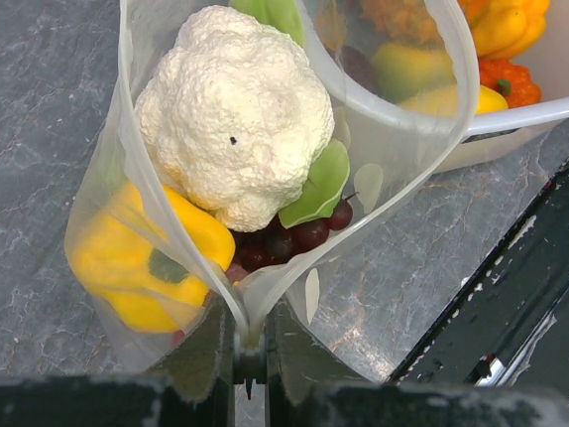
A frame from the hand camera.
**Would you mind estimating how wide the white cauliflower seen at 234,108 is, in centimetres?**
8.9

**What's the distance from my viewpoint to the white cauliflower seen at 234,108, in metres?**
0.197

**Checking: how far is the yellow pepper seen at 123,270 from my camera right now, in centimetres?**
18.3

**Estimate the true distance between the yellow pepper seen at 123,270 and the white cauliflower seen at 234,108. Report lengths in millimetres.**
88

